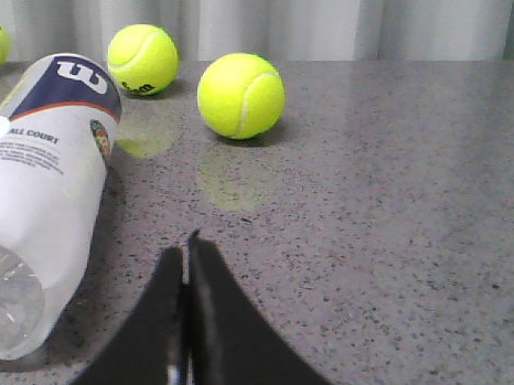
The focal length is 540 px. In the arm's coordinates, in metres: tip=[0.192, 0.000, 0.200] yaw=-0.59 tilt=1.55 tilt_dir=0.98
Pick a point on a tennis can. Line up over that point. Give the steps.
Tennis can: pixel (12, 203)
Going straight down, the gripper lands: below the picture
Offset right in the picture ~ -0.067 m
Offset up in the picture ~ 0.083 m
Picture right, in the arm's axes = (cos(yaw), sin(yaw)) = (cos(-0.59), sin(-0.59)) = (0.831, -0.556)
Picture up, in the arm's axes = (-sin(yaw), cos(yaw)) = (0.556, 0.831)
Move = offset right * picture right + offset up * picture up = -0.067 * (0.831, -0.556) + 0.083 * (0.556, 0.831) = (-0.010, 0.106) m
Goal = tip + move = (0.192, 0.000) + (-0.010, 0.106) = (0.182, 0.106) m
Length of the move = sqrt((-0.010)**2 + 0.106**2) = 0.106 m
Lined up before the move (within 0.02 m)? 0.106 >= 0.02, so no
